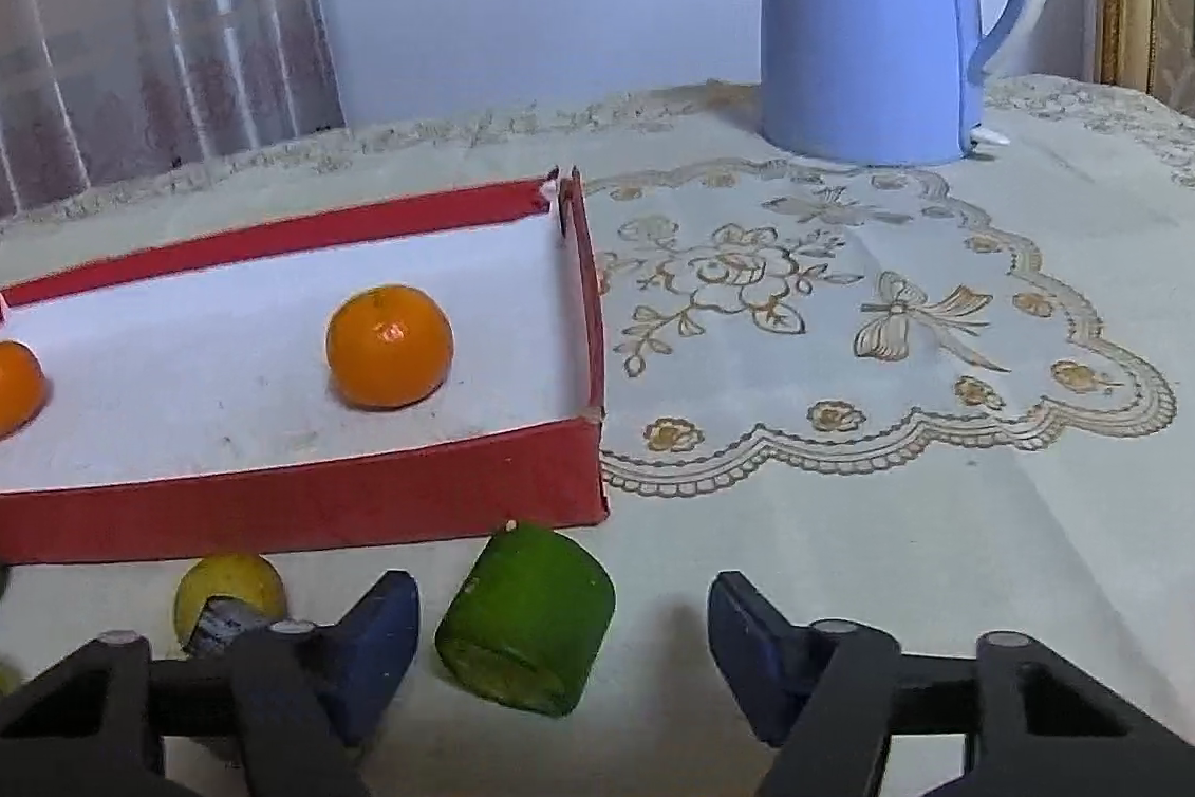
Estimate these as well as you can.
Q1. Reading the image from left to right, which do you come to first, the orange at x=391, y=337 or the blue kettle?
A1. the orange

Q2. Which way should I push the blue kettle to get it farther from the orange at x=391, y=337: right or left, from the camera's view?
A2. right

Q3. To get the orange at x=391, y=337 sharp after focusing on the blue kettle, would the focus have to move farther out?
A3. no

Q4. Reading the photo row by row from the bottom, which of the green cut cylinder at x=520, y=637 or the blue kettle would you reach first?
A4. the green cut cylinder

